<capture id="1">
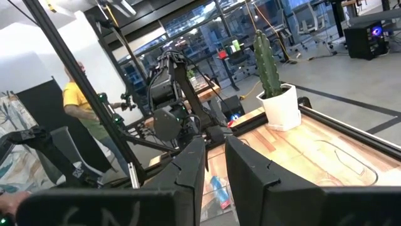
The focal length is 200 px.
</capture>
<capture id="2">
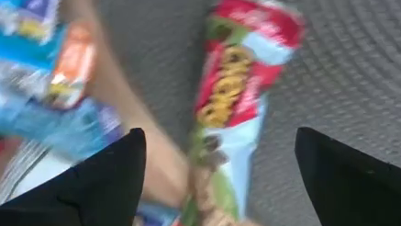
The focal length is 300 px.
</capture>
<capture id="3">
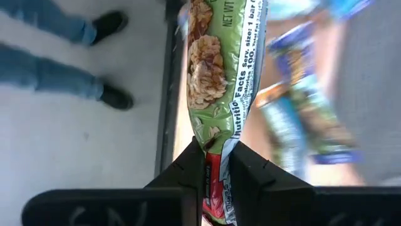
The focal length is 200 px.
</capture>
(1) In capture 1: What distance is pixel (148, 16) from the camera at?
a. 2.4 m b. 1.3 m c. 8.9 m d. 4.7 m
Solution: d.
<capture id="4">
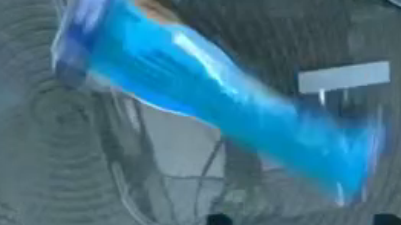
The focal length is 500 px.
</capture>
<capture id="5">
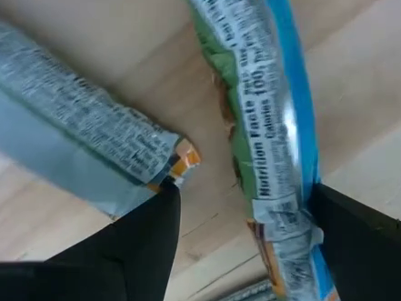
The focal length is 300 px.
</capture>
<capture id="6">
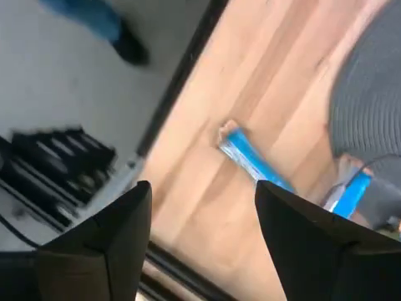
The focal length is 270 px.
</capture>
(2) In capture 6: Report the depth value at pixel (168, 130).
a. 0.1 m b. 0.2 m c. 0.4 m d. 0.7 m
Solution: c.
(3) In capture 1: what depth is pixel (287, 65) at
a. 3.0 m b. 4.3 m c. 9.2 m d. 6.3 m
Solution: b.
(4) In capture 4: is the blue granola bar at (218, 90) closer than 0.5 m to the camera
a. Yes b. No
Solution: a.
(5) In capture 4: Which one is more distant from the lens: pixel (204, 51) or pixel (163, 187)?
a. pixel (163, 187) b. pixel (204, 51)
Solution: a.
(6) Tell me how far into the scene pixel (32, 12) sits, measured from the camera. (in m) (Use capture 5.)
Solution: 0.1 m
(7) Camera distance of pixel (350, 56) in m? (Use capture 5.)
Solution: 0.1 m
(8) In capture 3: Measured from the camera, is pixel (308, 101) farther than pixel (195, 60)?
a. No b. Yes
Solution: b.
